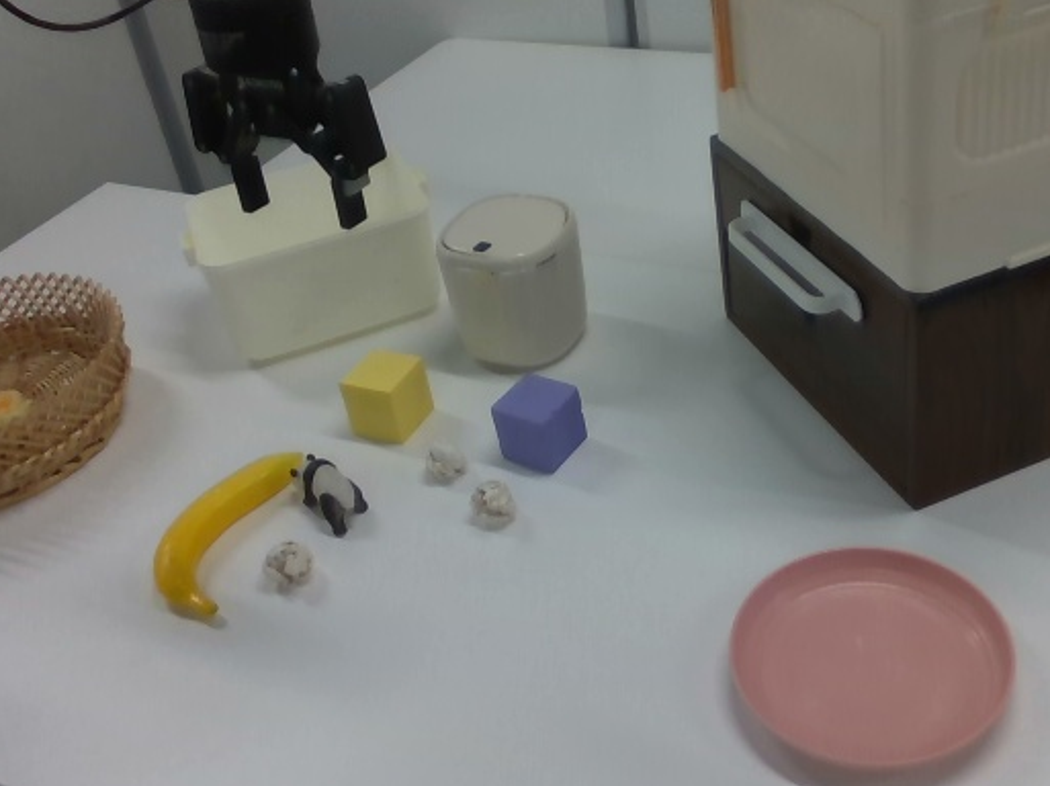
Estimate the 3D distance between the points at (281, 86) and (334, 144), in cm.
5.2
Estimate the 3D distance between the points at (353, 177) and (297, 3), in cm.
11.6
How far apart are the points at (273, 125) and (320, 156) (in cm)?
4.2
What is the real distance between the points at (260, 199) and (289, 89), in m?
0.118
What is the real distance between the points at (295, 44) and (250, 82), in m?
0.052
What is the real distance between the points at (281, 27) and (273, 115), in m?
0.061
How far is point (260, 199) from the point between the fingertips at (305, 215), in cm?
4.5
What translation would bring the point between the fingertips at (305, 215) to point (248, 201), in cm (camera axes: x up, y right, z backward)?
1.1, -4.3, -1.0
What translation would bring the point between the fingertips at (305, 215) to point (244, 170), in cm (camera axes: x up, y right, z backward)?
3.2, -4.4, -0.2
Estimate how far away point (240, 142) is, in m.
0.856
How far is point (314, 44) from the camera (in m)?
0.810
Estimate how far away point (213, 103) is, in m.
0.864
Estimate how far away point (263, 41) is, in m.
0.782
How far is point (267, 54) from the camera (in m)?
0.786
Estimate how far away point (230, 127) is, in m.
0.848
